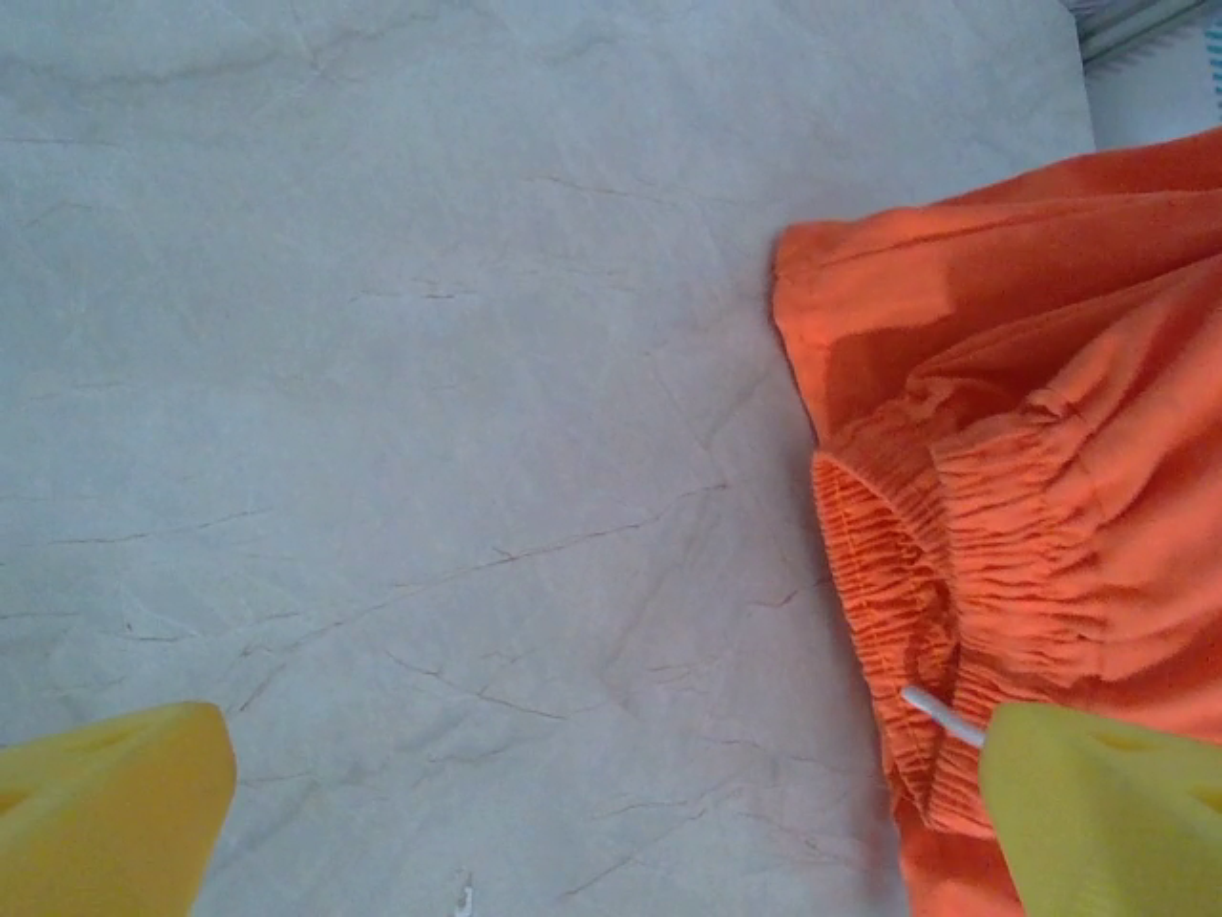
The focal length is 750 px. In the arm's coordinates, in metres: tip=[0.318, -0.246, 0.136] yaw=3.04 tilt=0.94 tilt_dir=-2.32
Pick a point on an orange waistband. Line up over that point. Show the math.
Orange waistband: at (896, 574)
Going straight down, the gripper lands at: (300, 700)
Offset right in the picture ≈ 0.198 m
Offset up in the picture ≈ 0.038 m
Picture right, in the arm's axes = (cos(yaw), sin(yaw)) = (cos(3.04), sin(3.04)) = (-0.995, 0.101)
Picture up, in the arm's axes = (-sin(yaw), cos(yaw)) = (-0.101, -0.995)
Move = offset right × picture right + offset up × picture up = 0.198 × (-0.995, 0.101) + 0.038 × (-0.101, -0.995) = (-0.201, -0.018) m
Target = tip + move = (0.318, -0.246) + (-0.201, -0.018) = (0.117, -0.264) m
Length of the move = √((-0.201)² + (-0.018)²) = 0.202 m
Lined up already (within 0.02 m)? 0.202 ≥ 0.02, so no
